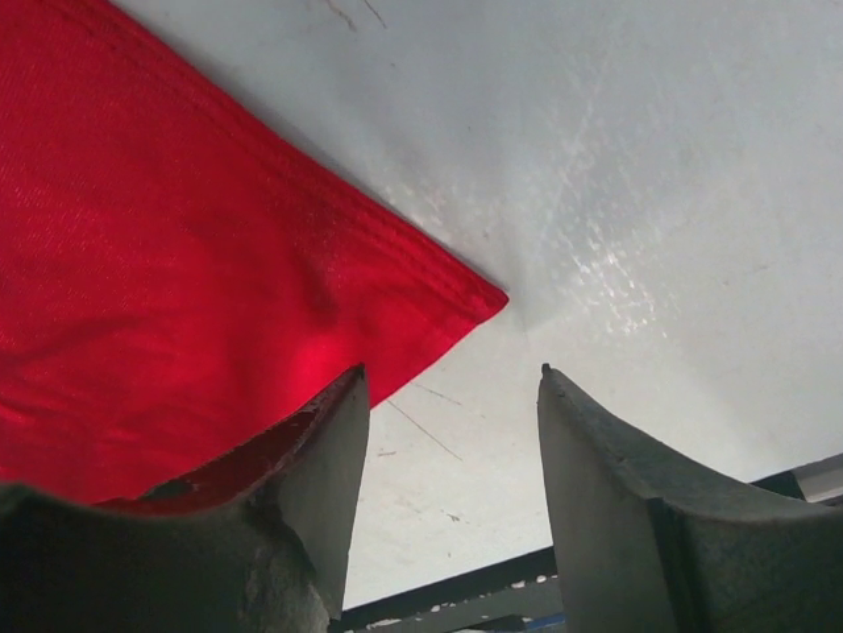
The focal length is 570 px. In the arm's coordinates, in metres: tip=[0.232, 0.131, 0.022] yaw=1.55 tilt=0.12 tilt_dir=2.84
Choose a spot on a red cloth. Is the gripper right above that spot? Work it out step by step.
Red cloth: pixel (149, 273)
Where the gripper would land: (451, 339)
Offset right in the image ≈ -0.073 m
Offset up in the image ≈ 0.027 m
Image right, in the arm's axes = (cos(yaw), sin(yaw)) = (cos(1.55), sin(1.55)) = (0.021, 1.000)
Image up, in the arm's axes = (-sin(yaw), cos(yaw)) = (-1.000, 0.021)
Move = offset right × image right + offset up × image up = -0.073 × (0.021, 1.000) + 0.027 × (-1.000, 0.021) = (-0.029, -0.072) m
Target = tip + move = (0.232, 0.131) + (-0.029, -0.072) = (0.203, 0.059) m
Distance to move = √((-0.029)² + (-0.072)²) = 0.078 m
Lined up (within 0.02 m)? 0.078 ≥ 0.02, so no
